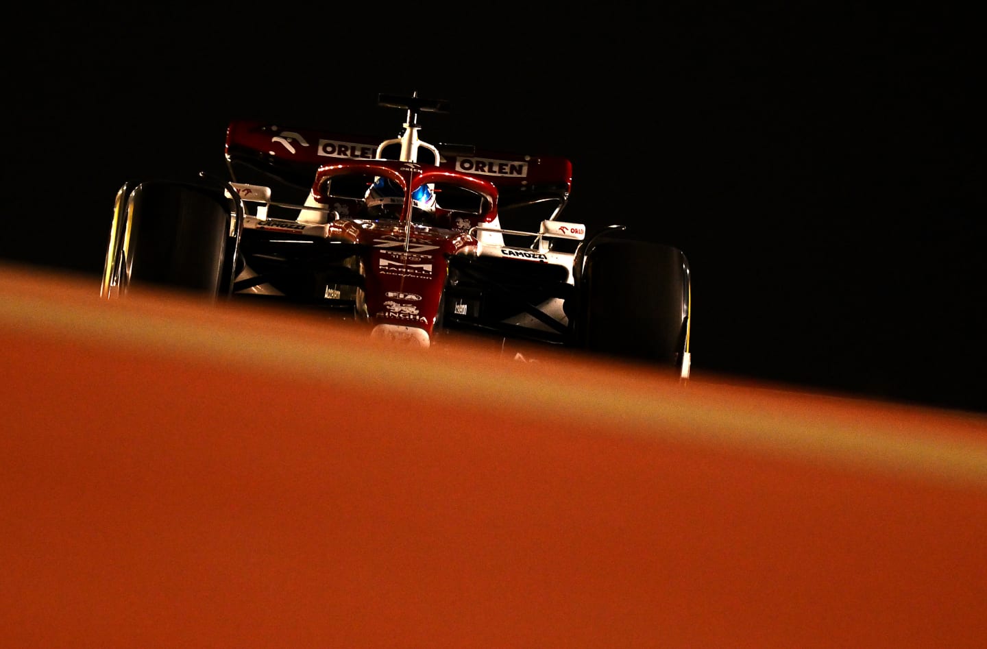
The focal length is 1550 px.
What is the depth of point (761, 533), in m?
2.43
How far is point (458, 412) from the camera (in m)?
2.49
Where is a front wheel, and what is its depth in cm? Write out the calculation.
Location: (635, 302)
Opposite edges: (601, 239), (683, 377)
Apparent size = sqrt((683 - 601)^2 + (377 - 239)^2) = 161 px
True size: about 51.5 cm
Distance from the camera = focal length * true size / apparent size = 1550 * 51.5 / 161 = 495.8 cm
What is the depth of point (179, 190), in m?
4.75
